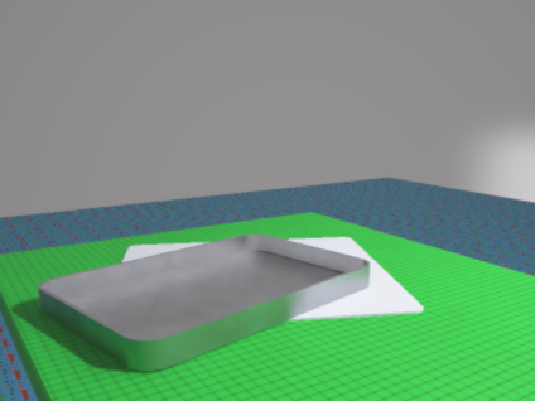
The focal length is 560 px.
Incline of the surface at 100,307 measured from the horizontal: 0 degrees
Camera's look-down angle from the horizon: 10 degrees
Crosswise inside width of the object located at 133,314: 20.3 cm
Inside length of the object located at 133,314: 30.0 cm
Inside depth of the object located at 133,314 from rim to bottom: 2.2 cm
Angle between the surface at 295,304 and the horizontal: 90 degrees
